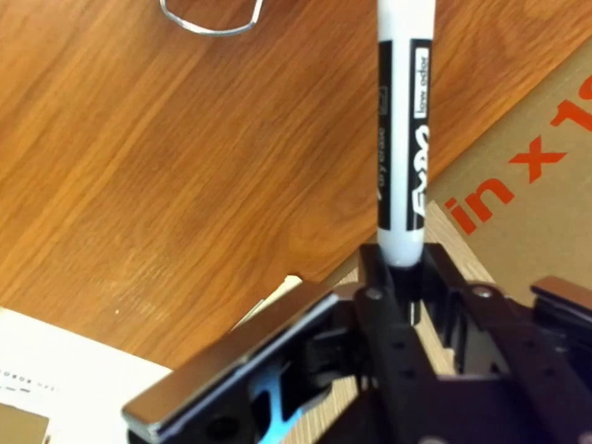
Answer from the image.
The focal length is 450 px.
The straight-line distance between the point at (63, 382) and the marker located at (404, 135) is 56.3 in.
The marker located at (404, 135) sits 5.6 in from the camera.
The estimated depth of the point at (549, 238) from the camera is 8.3 in.
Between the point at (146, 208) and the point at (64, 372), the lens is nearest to the point at (146, 208).
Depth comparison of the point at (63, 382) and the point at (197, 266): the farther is the point at (63, 382).
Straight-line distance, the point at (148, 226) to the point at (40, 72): 3.7 in.
